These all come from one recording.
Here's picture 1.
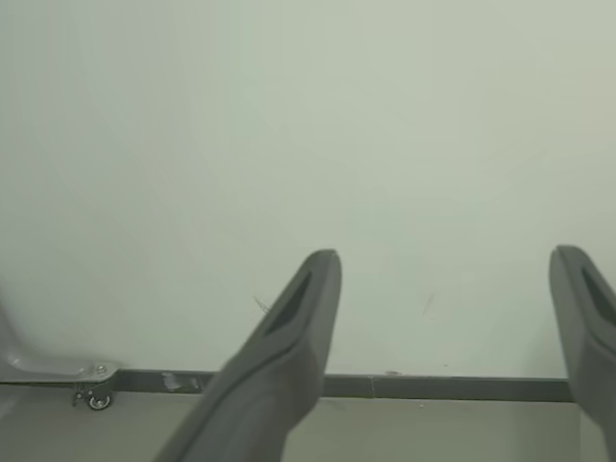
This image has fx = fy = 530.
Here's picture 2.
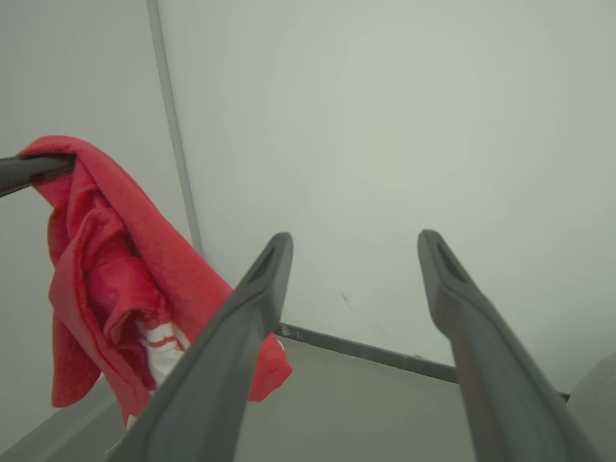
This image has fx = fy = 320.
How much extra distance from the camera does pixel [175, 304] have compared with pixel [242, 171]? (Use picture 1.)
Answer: 5.8 inches
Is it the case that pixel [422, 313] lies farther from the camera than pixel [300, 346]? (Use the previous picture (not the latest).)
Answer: Yes
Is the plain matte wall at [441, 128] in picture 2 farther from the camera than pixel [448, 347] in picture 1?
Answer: No
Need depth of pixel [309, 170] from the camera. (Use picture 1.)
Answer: 30.8 inches
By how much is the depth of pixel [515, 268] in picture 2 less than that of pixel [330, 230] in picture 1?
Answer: 7.4 inches
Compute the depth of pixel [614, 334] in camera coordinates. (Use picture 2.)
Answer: 22.3 inches
